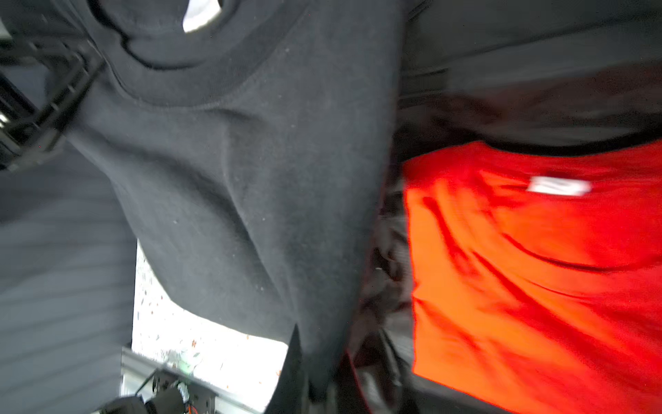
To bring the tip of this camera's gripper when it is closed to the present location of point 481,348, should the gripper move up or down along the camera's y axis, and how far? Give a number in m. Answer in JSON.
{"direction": "down", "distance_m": 0.068}

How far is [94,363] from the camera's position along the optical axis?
0.608 metres

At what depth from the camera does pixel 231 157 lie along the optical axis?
0.361 ft

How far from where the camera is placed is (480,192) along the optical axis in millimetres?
208

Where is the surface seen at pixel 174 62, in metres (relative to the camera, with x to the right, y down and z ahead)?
(-0.088, -0.080, 0.142)

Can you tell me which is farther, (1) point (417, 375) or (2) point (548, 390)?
(1) point (417, 375)

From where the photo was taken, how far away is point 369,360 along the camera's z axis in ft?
0.753

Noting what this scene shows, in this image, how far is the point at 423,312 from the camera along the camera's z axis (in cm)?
22.7

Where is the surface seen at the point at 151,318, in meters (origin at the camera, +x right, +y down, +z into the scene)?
(-0.428, 0.279, 0.593)

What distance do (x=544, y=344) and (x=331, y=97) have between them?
242 millimetres

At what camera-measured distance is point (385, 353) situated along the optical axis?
23.7cm

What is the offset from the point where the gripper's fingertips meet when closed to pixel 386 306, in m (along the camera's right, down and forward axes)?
(0.073, 0.054, 0.154)

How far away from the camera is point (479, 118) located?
0.203 meters

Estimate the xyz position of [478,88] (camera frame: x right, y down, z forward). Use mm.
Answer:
(125, -84, 182)

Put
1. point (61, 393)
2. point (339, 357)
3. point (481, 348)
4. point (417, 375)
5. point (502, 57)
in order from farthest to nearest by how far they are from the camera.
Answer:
point (61, 393), point (417, 375), point (481, 348), point (502, 57), point (339, 357)

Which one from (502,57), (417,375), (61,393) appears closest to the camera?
(502,57)

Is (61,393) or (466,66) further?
(61,393)

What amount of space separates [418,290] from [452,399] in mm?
97

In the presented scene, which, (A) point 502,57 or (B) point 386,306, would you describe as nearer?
(A) point 502,57

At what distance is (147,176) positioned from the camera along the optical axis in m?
0.147

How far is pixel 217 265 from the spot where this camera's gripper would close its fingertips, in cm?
7.2

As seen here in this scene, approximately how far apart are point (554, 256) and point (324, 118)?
221mm

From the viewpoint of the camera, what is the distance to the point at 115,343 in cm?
64.8

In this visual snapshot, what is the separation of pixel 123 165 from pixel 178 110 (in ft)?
0.192

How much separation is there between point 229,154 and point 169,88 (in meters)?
0.069

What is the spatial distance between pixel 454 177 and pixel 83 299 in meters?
0.870

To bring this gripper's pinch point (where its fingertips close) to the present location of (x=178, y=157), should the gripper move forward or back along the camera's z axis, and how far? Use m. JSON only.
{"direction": "forward", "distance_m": 0.048}
